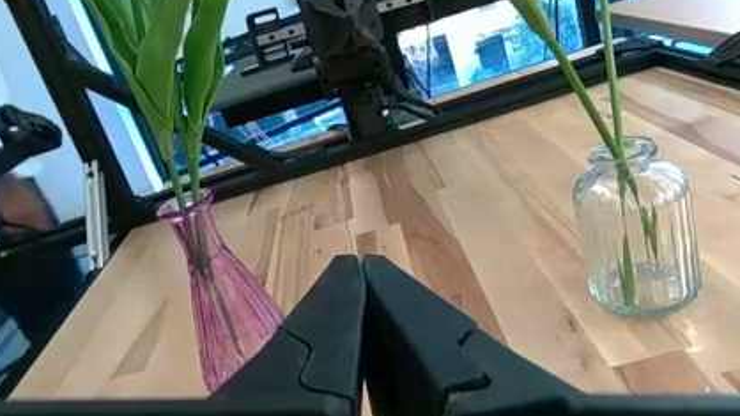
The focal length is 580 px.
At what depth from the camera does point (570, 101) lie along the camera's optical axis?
733mm

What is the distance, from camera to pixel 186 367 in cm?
44.1

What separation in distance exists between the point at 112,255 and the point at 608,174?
0.62 metres

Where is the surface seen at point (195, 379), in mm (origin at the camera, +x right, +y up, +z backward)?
(-131, -128, -424)

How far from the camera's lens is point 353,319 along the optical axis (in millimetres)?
79

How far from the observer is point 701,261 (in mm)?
391

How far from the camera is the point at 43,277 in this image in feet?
2.68

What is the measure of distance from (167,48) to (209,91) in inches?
1.69

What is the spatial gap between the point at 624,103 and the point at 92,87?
650mm

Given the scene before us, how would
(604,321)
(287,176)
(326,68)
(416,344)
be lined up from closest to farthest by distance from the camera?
1. (416,344)
2. (604,321)
3. (326,68)
4. (287,176)

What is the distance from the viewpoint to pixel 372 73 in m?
0.72

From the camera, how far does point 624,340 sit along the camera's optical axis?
1.140ft

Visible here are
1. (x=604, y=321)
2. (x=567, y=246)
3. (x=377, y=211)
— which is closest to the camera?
(x=604, y=321)

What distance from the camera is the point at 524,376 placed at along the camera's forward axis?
6.6 centimetres

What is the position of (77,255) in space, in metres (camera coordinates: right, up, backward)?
(-0.425, -0.070, -0.796)

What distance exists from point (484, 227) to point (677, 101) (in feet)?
0.94

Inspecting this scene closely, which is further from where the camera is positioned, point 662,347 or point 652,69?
point 652,69

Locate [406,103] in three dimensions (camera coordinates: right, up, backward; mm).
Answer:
(47, 143, -785)

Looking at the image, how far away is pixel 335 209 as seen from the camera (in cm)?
64.0

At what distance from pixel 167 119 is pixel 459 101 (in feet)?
1.92

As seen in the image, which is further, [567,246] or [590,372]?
[567,246]

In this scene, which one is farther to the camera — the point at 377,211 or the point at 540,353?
the point at 377,211

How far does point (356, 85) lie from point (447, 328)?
2.245 feet
